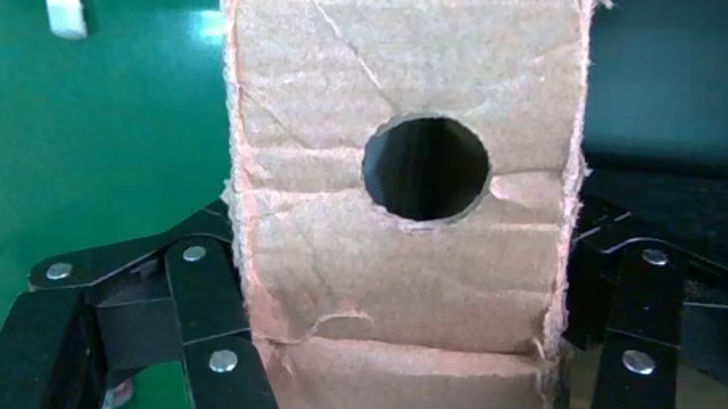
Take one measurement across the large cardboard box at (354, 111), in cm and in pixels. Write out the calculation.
Real size ≈ 5.2 cm
Endpoints: (231, 111), (582, 111)
Apparent size = 582 − 231 = 351 px
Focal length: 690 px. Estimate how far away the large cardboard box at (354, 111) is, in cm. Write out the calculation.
Depth = focal length × real size / apparent size = 690 × 5.2 / 351 = 10.2 cm
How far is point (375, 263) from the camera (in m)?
0.11
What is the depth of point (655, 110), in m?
0.41
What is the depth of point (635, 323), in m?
0.10
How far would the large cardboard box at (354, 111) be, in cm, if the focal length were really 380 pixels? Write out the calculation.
Depth = focal length × real size / apparent size = 380 × 5.2 / 351 = 5.6 cm
